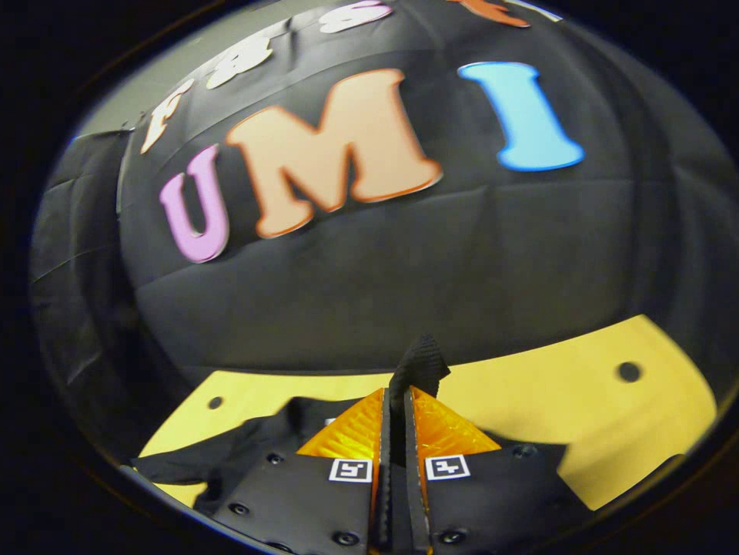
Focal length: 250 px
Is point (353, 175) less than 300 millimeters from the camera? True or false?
False
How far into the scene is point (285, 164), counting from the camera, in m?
Depth: 0.413 meters.
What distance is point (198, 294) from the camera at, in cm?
The camera is 53.1 centimeters from point (198, 294).
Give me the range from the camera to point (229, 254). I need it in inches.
Estimated at 19.6 inches.
